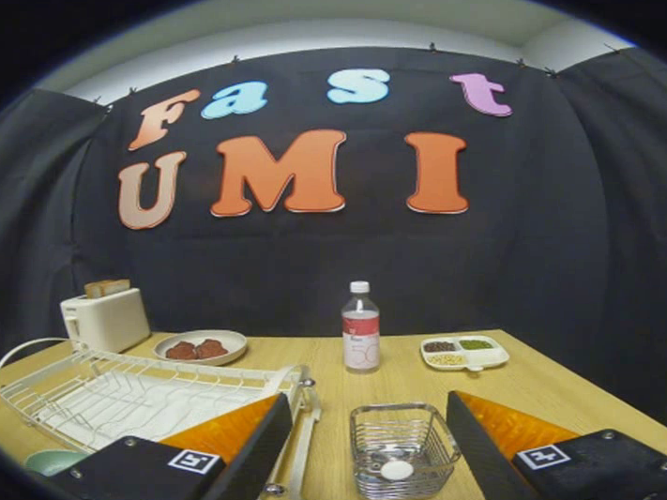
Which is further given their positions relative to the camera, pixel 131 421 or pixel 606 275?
pixel 606 275

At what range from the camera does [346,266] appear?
747mm

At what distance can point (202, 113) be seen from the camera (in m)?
0.834

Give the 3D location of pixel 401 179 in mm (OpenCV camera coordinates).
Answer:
(169, -210, 753)

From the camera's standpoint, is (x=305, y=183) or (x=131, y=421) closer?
(x=131, y=421)

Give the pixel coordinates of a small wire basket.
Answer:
(403, 451)

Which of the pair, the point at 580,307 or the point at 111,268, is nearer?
the point at 580,307

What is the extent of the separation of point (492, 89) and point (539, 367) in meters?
0.932

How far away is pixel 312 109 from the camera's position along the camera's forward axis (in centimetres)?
79.8

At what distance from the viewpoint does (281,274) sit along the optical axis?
76.0 centimetres

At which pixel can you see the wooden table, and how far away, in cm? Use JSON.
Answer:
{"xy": [546, 386], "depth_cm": 35.3}

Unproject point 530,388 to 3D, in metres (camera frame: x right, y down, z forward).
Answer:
(0.303, 0.235, 0.354)

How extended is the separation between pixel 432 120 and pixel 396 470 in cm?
88.7

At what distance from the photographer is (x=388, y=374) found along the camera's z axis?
1.527ft

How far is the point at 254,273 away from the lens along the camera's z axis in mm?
767

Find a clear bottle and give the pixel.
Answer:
[361, 327]

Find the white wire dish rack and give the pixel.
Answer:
(143,393)

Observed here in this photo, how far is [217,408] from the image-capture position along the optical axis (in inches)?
12.90

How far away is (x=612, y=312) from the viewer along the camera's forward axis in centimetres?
55.1

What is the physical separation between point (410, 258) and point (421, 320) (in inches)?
7.09

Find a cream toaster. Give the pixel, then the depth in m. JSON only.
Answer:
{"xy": [105, 319], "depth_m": 0.502}

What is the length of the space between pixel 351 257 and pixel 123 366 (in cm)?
58.3

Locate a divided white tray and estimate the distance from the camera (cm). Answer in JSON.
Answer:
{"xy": [464, 351], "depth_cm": 51.2}
